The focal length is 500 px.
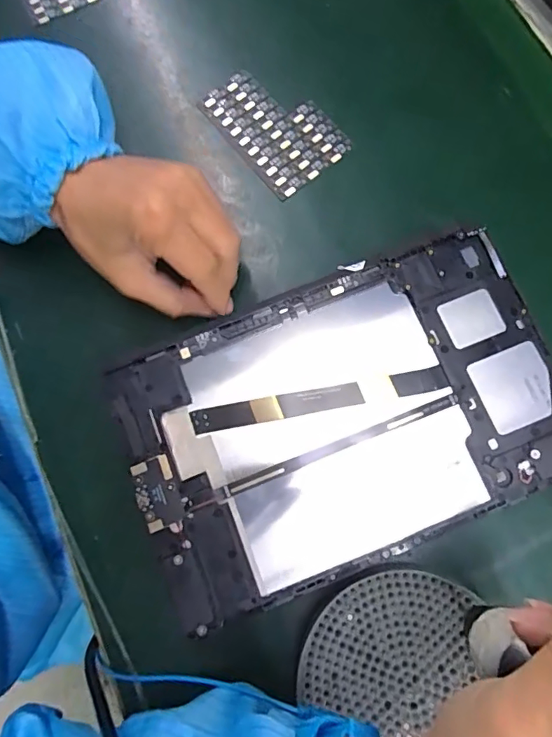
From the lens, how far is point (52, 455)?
31.0 centimetres

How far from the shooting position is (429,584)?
27.7cm

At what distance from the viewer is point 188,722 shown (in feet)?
0.82

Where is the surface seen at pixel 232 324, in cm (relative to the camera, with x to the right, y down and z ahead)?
(-2.5, -2.7, 29.3)

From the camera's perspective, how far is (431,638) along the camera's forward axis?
0.27 meters

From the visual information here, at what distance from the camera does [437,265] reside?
0.939 ft

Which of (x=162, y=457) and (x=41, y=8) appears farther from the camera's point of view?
(x=41, y=8)

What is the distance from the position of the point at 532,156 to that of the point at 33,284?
34.4cm

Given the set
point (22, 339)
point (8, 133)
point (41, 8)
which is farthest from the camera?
point (41, 8)

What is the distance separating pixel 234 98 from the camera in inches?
13.61

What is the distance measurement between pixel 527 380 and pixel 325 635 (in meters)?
0.18

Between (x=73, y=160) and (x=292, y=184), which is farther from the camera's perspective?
(x=292, y=184)

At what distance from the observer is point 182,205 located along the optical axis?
25.6cm

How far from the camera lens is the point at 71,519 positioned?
1.009 feet

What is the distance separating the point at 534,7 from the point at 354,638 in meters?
0.43

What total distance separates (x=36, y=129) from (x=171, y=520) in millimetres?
224

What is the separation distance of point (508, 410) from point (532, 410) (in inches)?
0.51

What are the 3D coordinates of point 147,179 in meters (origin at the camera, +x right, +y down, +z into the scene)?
(-0.065, -0.097, 0.252)

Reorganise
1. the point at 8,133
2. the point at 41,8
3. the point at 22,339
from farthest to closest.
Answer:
the point at 41,8, the point at 22,339, the point at 8,133

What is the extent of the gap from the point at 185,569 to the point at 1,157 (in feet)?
0.78

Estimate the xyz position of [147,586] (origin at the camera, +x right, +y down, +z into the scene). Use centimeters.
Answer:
(-7.3, 12.3, 29.6)

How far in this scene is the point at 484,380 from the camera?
0.906 feet
